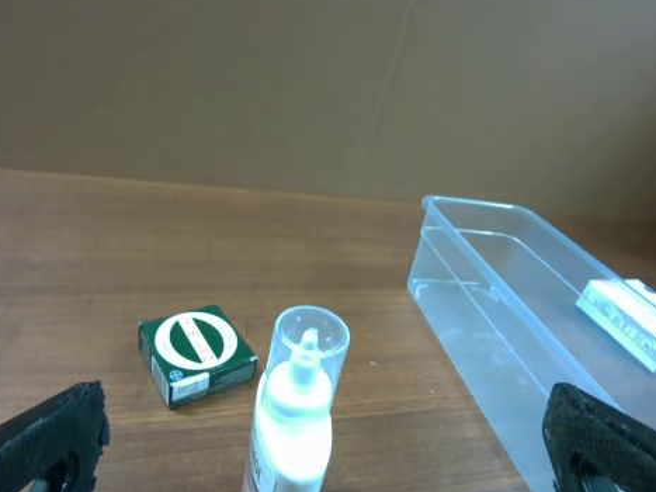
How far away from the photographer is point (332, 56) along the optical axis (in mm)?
555

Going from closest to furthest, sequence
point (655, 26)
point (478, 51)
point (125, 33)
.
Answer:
point (125, 33) → point (478, 51) → point (655, 26)

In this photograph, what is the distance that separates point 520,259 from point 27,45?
56.9 centimetres

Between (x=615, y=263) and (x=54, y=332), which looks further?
(x=615, y=263)

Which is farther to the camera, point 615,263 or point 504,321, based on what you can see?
point 615,263

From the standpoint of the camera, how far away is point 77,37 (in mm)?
479

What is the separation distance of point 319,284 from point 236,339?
14.3 cm

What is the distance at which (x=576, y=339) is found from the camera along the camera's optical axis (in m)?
0.41

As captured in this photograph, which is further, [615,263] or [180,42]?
[615,263]

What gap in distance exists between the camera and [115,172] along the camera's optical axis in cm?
56.6

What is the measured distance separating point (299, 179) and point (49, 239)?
317 millimetres

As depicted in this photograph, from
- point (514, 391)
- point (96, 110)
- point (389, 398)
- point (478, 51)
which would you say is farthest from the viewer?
point (478, 51)

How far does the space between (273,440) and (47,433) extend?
4.64 inches

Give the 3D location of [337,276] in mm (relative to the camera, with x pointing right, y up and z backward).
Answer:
(10, -32, -480)

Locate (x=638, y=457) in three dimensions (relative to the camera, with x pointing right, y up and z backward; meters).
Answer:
(0.046, -0.031, -0.067)

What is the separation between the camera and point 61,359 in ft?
1.03

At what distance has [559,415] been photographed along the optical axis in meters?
0.09

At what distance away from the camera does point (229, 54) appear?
0.53 meters

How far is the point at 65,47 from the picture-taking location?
0.48 m

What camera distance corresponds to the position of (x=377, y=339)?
0.40m

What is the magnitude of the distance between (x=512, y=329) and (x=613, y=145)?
0.58m

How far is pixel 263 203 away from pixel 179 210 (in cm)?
11.0

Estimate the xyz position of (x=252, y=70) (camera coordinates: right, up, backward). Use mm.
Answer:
(-90, 208, -541)
